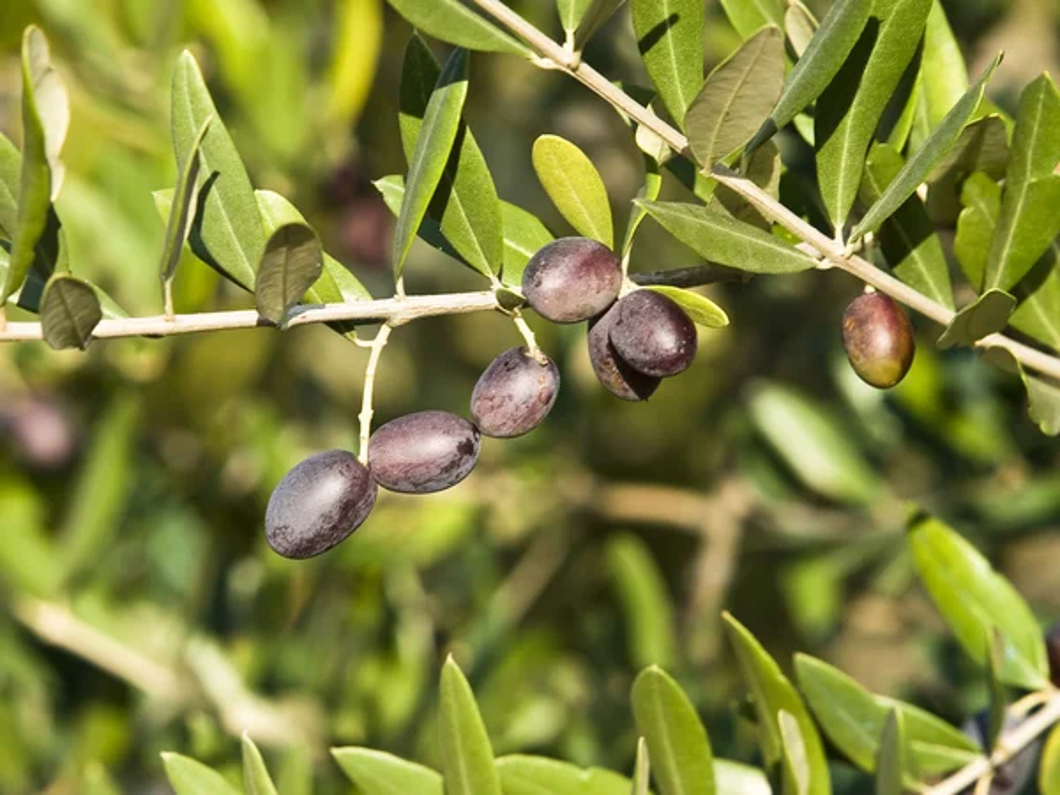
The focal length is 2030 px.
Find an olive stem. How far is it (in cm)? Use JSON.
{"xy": [370, 389], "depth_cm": 33.7}
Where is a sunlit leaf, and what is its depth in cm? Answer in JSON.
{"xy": [431, 152], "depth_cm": 32.9}
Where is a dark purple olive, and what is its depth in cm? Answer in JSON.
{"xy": [318, 504], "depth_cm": 32.6}
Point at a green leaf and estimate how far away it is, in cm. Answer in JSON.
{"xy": [460, 174], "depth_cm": 34.6}
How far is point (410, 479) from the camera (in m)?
0.331
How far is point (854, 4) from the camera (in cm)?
31.6
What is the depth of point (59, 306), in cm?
31.9
